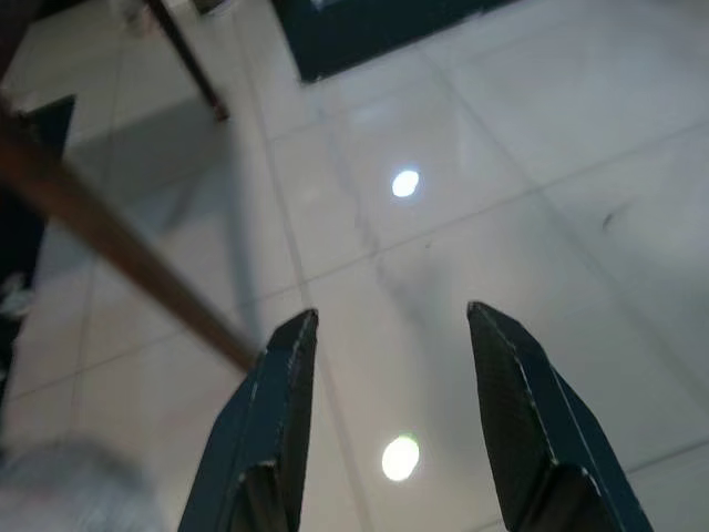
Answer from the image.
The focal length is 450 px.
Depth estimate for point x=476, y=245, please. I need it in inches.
36 in
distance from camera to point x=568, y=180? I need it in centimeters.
94 cm
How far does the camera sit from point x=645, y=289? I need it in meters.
0.79 m
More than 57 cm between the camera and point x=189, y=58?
yes
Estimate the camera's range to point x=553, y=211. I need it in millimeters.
908 mm
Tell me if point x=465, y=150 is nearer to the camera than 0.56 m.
no
